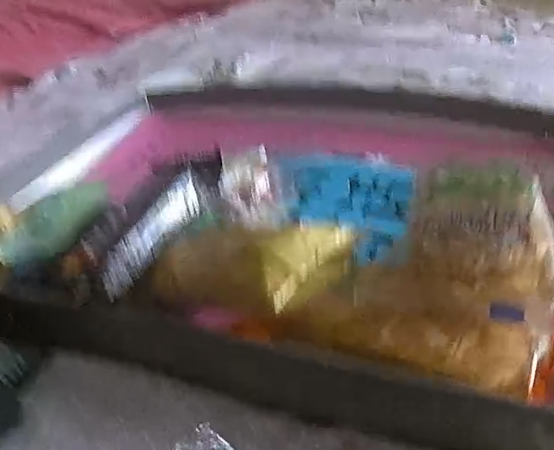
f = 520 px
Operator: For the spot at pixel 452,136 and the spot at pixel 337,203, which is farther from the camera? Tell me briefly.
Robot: The spot at pixel 452,136, it's more distant.
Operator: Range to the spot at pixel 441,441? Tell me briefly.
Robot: I'd say 13.1 cm.
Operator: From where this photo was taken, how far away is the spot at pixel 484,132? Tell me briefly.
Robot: Estimated at 30.0 cm.
